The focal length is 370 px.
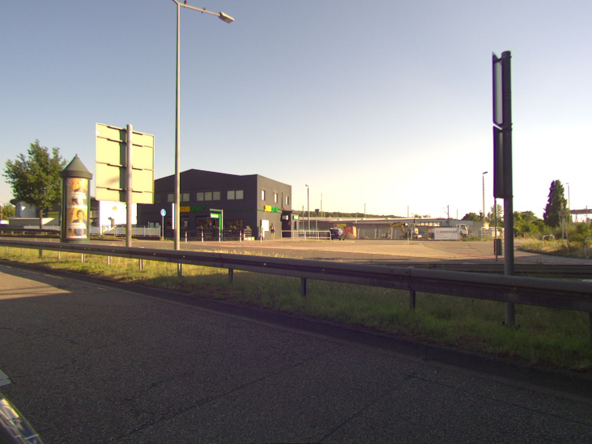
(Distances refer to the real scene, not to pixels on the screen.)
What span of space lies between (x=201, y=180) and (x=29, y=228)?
21954mm

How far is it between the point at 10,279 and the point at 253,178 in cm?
3263

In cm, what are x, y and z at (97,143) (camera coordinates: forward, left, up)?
(1473, 795, 305)

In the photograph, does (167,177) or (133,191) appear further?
(167,177)

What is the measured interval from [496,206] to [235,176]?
1226 inches

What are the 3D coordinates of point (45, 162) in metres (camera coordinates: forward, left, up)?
(39.13, 26.71, 6.13)

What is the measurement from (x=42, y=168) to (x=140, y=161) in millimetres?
31247

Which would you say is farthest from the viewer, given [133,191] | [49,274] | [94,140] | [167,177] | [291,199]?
[291,199]

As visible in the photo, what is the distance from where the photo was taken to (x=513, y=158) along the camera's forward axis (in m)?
4.77

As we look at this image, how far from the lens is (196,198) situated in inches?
1789

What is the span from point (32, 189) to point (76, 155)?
2272 centimetres

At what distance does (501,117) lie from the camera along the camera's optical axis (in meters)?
4.76

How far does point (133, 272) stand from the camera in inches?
385

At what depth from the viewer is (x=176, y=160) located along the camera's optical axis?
44.0 feet

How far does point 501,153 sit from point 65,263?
13.8 metres

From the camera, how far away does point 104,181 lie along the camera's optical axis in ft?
49.0

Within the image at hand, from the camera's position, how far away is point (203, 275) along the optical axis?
29.9ft

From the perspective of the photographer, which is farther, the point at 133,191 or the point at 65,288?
the point at 133,191

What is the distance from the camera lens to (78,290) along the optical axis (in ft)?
28.2

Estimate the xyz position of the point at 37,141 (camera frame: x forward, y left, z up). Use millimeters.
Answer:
(39290, 27607, 8398)

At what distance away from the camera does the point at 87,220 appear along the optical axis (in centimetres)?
2182

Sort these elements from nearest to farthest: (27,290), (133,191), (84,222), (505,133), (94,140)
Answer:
(505,133), (27,290), (94,140), (133,191), (84,222)

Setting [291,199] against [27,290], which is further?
[291,199]
